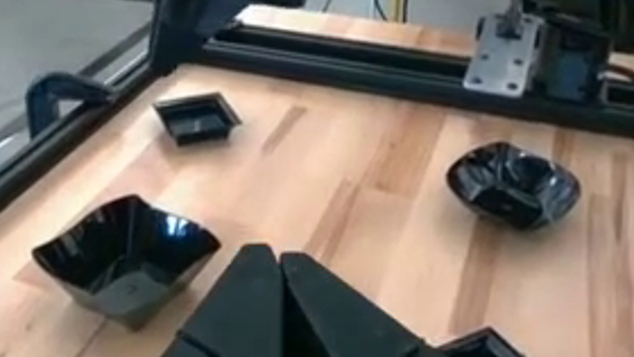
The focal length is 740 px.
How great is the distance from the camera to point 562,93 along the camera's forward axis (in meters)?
0.65

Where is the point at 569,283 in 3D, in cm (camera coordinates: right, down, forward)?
(15.4, 6.5, 48.1)

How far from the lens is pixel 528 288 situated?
0.47 m

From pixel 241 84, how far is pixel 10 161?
0.24 metres

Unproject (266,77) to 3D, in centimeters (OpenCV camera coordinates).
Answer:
(-5.1, -9.7, 70.4)

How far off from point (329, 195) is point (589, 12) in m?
0.24

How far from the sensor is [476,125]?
643mm

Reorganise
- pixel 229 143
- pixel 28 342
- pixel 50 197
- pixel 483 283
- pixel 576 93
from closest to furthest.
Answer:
1. pixel 28 342
2. pixel 483 283
3. pixel 50 197
4. pixel 229 143
5. pixel 576 93

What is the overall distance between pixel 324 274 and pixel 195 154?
19.57 inches

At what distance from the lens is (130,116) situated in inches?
24.84

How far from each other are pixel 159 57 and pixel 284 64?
0.32 meters

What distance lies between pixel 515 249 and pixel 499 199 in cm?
3.4

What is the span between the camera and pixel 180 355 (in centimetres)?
7.1

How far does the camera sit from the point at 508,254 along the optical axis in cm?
50.1

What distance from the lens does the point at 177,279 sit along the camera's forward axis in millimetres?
438

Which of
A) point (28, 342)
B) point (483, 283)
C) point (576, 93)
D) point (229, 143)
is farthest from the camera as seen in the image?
point (576, 93)

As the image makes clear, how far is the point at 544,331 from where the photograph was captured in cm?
44.5

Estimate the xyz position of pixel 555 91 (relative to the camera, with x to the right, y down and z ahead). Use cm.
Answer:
(20.0, -7.5, 65.3)

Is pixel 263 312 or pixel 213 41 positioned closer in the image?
pixel 263 312

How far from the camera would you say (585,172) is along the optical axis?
589mm

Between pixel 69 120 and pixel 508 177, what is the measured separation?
35.0cm

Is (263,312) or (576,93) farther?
(576,93)

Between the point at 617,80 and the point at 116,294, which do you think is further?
the point at 617,80
